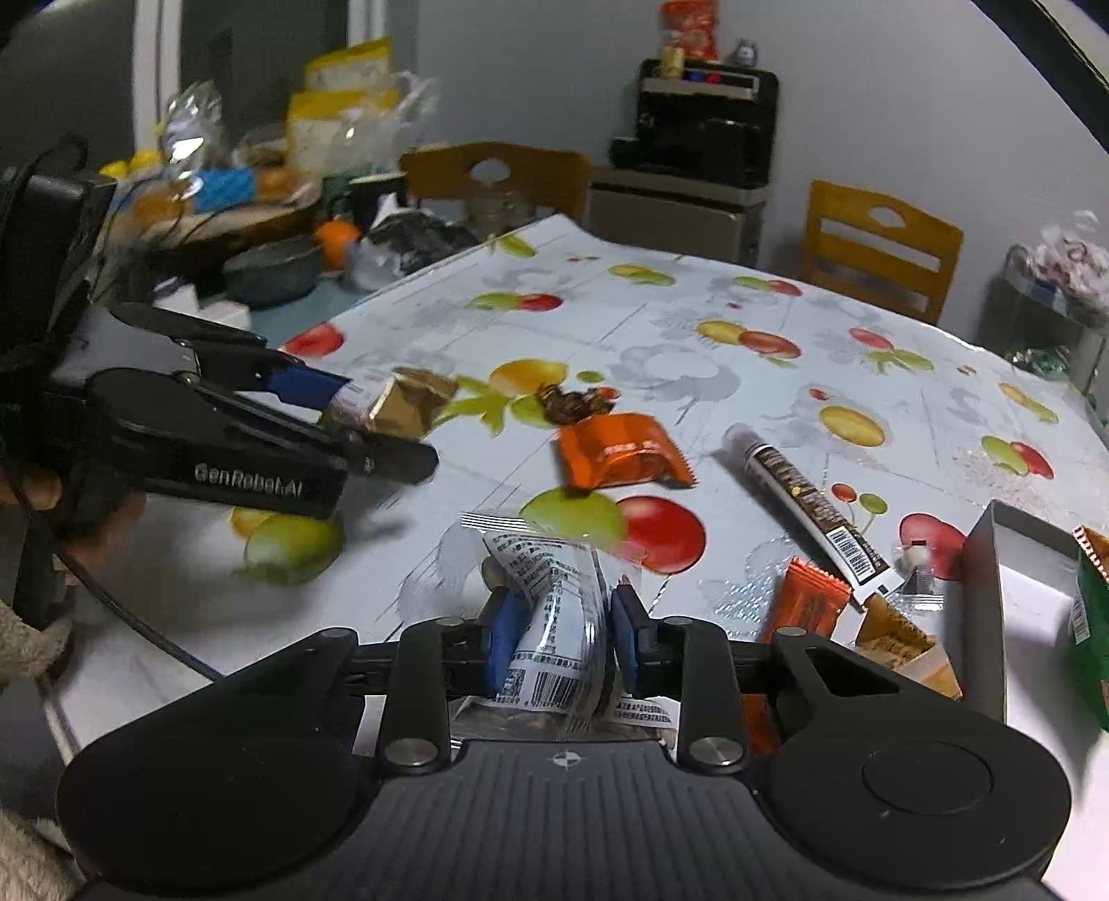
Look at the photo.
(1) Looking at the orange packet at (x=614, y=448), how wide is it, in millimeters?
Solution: 42 mm
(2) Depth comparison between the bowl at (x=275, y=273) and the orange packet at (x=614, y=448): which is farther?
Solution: The bowl
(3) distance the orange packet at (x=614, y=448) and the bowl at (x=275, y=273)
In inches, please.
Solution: 18.1 in
